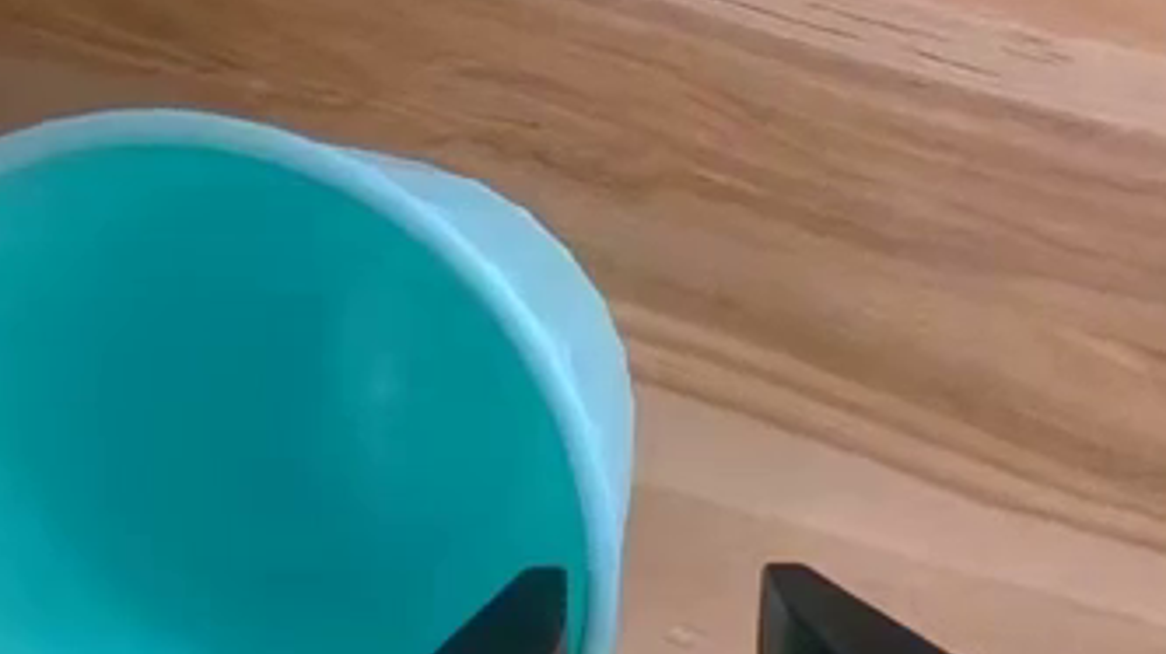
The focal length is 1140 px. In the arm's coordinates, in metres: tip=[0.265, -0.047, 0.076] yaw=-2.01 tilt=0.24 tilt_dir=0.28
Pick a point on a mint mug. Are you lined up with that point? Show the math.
Mint mug: at (183, 470)
Going straight down, the gripper lands at: (712, 426)
Offset right in the picture ≈ -0.076 m
Offset up in the picture ≈ 0.000 m
Picture right, in the arm's axes = (cos(yaw), sin(yaw)) = (cos(-2.01), sin(-2.01)) = (-0.425, -0.905)
Picture up, in the arm's axes = (-sin(yaw), cos(yaw)) = (0.905, -0.425)
Move = offset right · picture right + offset up · picture up = -0.076 · (-0.425, -0.905) + 0.000 · (0.905, -0.425) = (0.032, 0.069) m
New position = tip + move = (0.265, -0.047) + (0.032, 0.069) = (0.297, 0.022) m
Length of the move = √(0.032² + 0.069²) = 0.076 m
Lined up (within 0.02 m)? 0.076 ≥ 0.02, so no
